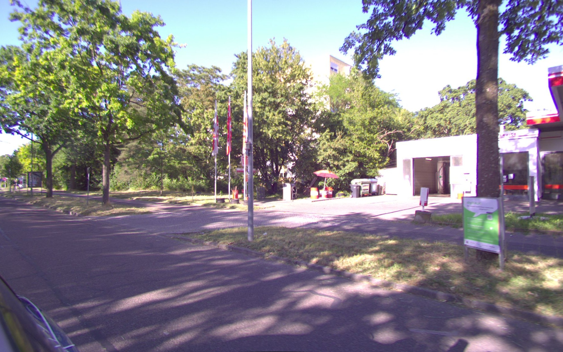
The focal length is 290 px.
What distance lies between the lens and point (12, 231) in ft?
33.9

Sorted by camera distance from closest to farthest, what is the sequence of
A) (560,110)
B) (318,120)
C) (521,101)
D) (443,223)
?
(443,223) → (318,120) → (521,101) → (560,110)

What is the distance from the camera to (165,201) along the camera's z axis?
90.3ft

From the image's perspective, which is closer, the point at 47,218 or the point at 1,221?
the point at 1,221

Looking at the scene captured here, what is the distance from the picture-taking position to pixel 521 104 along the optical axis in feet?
121

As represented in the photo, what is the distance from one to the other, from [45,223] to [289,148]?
1637 cm

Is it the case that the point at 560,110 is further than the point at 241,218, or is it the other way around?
the point at 560,110

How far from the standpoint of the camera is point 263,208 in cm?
1752

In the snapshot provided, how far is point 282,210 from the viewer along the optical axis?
16.5m

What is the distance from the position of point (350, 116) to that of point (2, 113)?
28368 mm

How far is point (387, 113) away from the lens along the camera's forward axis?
26.1 metres

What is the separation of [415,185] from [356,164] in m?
4.91

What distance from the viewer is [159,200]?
2793cm

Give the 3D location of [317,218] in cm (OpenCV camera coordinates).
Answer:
(172, 180, 1252)

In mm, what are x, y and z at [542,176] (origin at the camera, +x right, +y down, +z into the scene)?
(16948, 110, 18713)

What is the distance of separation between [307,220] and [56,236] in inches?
343

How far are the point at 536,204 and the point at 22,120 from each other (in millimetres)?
38322

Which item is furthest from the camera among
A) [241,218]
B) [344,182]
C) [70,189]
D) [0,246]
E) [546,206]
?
[70,189]

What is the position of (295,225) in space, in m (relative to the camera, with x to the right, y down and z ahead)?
(0.71, 1.86, 11.09)

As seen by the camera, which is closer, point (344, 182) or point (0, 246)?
point (0, 246)

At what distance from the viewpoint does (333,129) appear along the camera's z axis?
30632 mm

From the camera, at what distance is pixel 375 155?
83.3 feet

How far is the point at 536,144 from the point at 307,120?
51.0 feet
